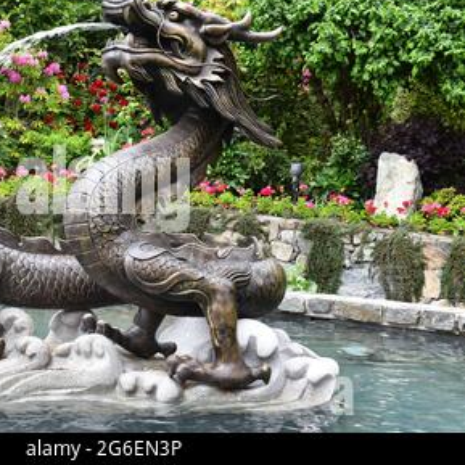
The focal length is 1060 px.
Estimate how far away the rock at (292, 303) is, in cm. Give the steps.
Endpoints: (278, 306), (304, 306)
Physical span: about 20.6 cm
Span in the image = 304 - 278 = 26 px
Depth = focal length * physical span / span in the image = 1060 * 20.6 / 26 = 839.8 cm
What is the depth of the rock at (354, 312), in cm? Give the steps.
Endpoints: (332, 307), (382, 311)
Physical span: about 36.9 cm
Span in the image = sqrt((382 - 332)^2 + (311 - 307)^2) = 50 px
Depth = focal length * physical span / span in the image = 1060 * 36.9 / 50 = 782.3 cm
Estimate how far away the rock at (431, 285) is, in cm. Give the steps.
Endpoints: (432, 269), (429, 302)
Physical span: about 27.1 cm
Span in the image = sqrt((432 - 429)^2 + (302 - 269)^2) = 33 px
Depth = focal length * physical span / span in the image = 1060 * 27.1 / 33 = 870.5 cm
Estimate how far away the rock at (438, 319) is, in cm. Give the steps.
Endpoints: (420, 316), (460, 319)
Physical span: about 28.7 cm
Span in the image = sqrt((460 - 420)^2 + (319 - 316)^2) = 40 px
Depth = focal length * physical span / span in the image = 1060 * 28.7 / 40 = 760.5 cm
